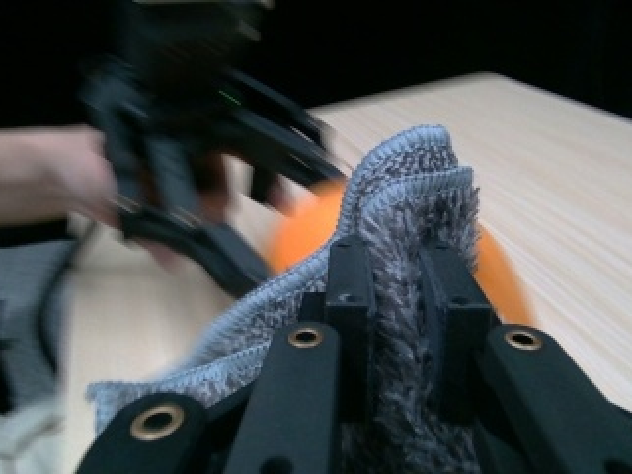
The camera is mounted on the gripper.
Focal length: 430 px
Of the fuzzy cloth located at (411, 228) and the surface at (117, 117), the more remote from the camera is the surface at (117, 117).
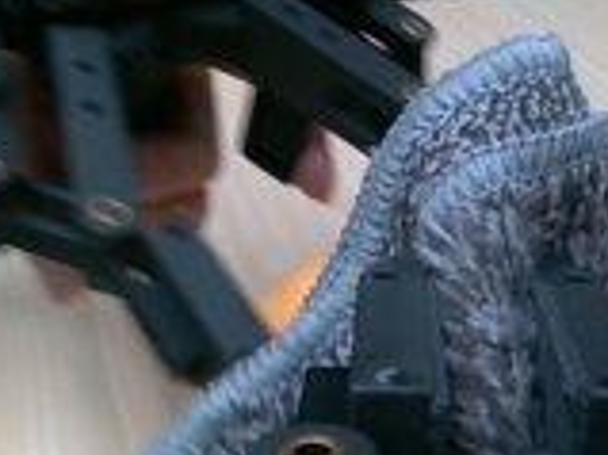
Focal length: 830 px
Of the surface at (300, 135) and the cloth located at (499, 185), the more remote from the camera is the surface at (300, 135).
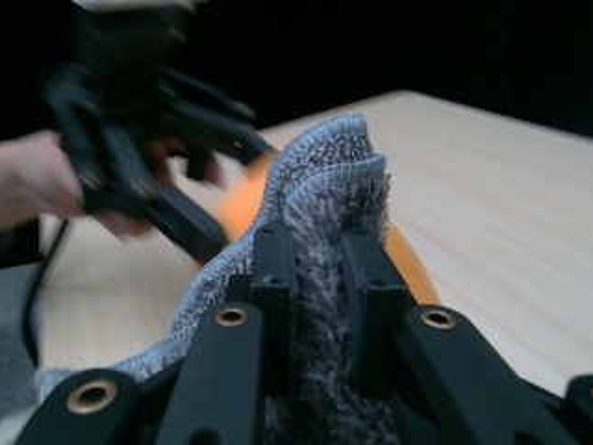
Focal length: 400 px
Of the surface at (112, 162) and the grey striped fuzzy cloth located at (323, 203), the more remote from the camera is the surface at (112, 162).
